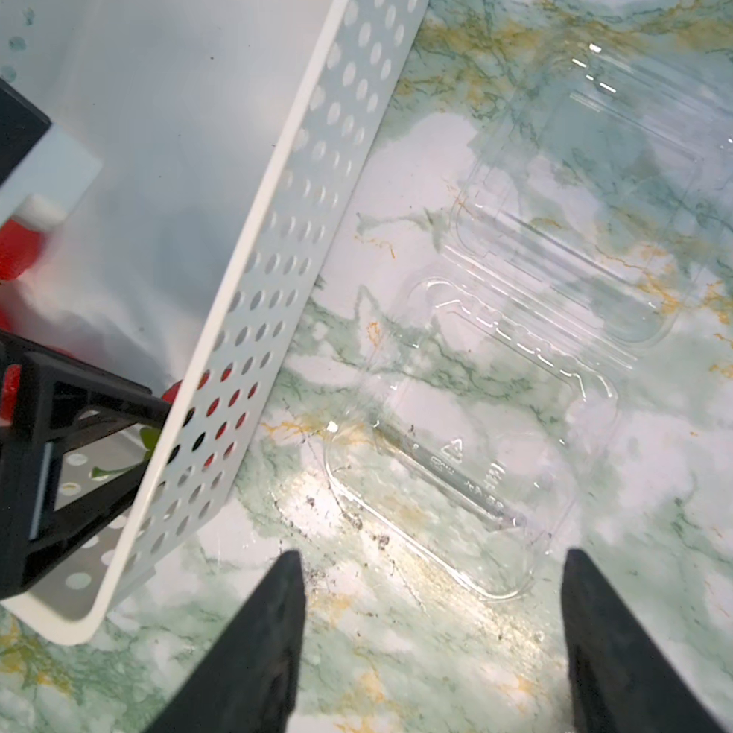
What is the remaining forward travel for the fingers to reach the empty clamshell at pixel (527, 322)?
14.1 centimetres

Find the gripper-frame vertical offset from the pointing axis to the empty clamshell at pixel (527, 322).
down: 2.7 centimetres

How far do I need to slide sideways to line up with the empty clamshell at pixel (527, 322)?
right: 4.9 centimetres

